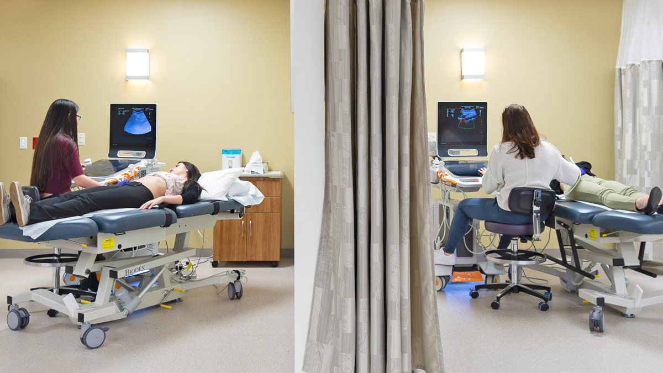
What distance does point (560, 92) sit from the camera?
4539mm

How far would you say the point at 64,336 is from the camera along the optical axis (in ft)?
8.09

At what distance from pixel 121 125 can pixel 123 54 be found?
44.4 inches

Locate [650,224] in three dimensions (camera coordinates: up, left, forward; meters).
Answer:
(-0.20, -1.69, 2.43)

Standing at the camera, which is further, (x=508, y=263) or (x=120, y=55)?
(x=120, y=55)

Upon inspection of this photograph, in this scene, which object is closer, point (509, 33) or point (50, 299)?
point (50, 299)

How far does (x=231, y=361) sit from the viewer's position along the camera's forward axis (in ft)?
7.04

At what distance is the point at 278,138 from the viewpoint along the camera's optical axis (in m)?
4.61

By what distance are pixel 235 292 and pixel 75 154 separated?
1382mm

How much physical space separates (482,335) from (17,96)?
15.7 ft

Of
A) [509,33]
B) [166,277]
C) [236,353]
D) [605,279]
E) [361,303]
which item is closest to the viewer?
[361,303]

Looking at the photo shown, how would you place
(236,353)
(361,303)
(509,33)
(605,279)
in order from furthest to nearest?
(509,33) > (605,279) > (236,353) > (361,303)

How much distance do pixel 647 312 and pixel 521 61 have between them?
2.63 m

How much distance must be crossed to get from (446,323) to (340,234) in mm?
1580

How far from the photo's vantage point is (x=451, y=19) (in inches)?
178

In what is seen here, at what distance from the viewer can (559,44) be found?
4539 millimetres

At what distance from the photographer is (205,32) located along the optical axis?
459 centimetres

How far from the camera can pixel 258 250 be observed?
418 centimetres

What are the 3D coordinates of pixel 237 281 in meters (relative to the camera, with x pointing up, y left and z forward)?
(-0.65, 0.65, 3.15)

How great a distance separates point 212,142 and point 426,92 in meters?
2.21

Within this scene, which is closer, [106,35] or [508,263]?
[508,263]

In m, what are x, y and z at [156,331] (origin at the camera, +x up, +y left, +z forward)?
(-0.80, 0.97, 2.53)

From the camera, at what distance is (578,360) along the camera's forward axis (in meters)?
2.15
